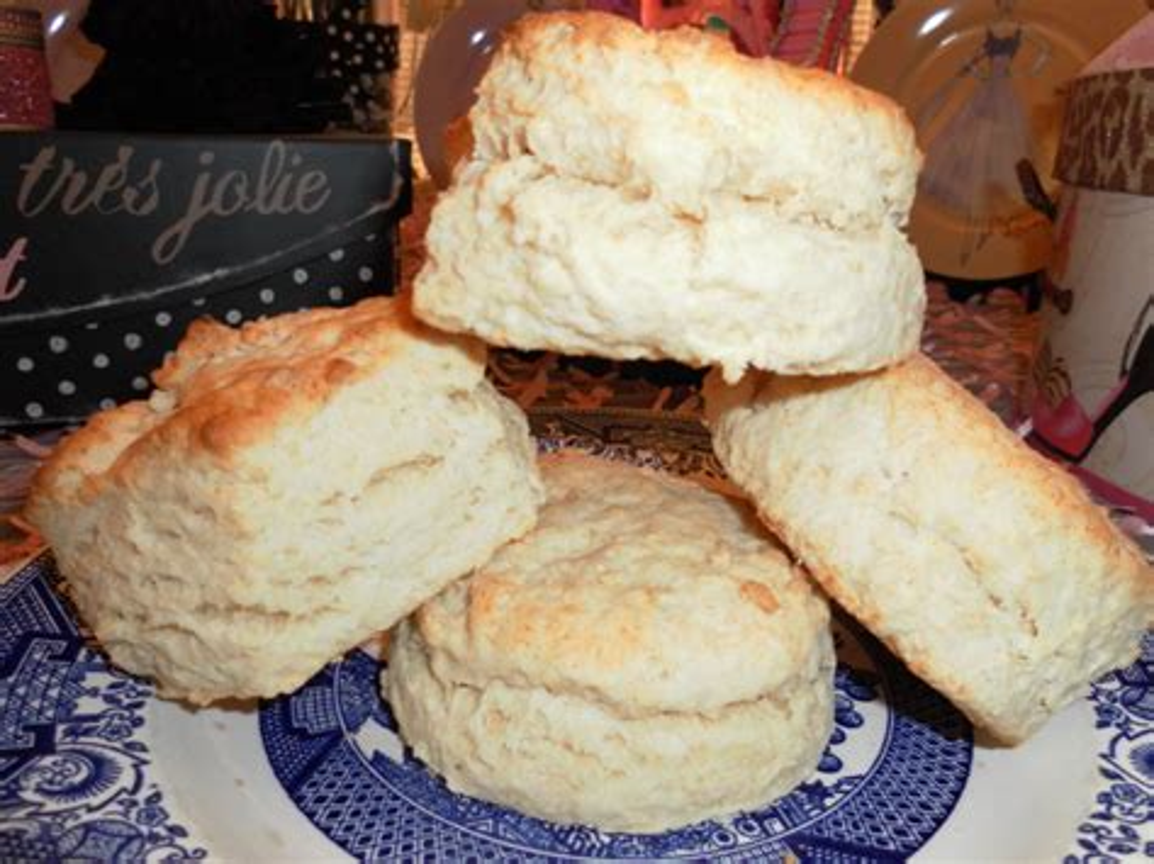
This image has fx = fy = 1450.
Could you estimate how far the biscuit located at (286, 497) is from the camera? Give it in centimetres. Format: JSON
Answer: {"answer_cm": 18.3}
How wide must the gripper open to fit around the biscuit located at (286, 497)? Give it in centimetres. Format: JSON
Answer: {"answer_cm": 6.2}
